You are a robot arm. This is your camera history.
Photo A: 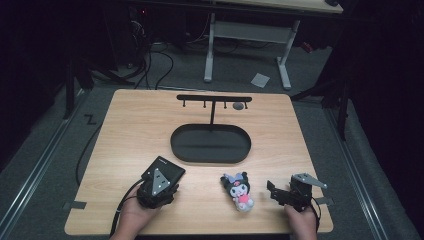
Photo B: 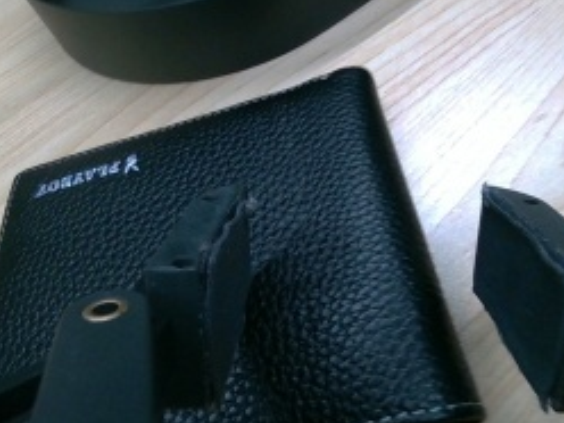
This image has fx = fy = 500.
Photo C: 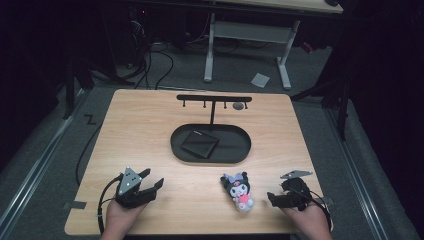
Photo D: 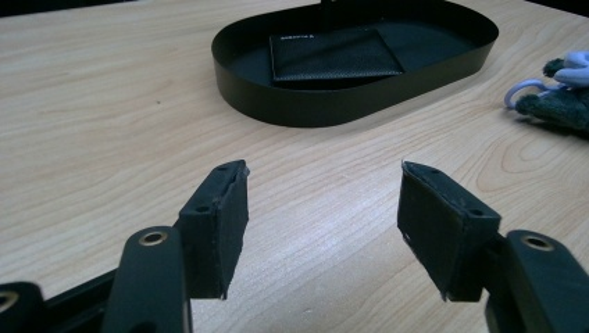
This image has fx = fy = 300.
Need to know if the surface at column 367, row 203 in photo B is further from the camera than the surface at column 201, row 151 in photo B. No
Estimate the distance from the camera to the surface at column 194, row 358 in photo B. Close to 0.073 metres.
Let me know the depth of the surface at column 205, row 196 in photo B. About 0.093 metres.
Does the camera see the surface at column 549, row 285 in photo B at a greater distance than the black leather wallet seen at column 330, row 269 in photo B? No
